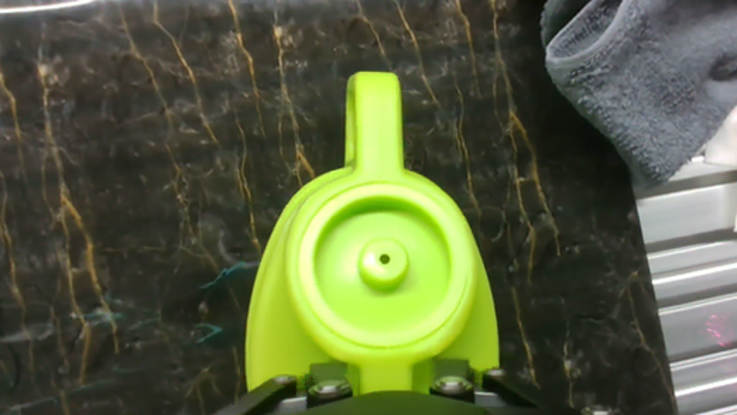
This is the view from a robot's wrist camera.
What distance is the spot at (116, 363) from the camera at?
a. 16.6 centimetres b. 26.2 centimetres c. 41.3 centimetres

c

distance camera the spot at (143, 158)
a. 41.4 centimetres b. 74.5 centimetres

a

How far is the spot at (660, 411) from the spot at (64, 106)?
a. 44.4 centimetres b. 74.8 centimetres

a

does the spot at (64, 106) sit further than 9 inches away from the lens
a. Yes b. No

a

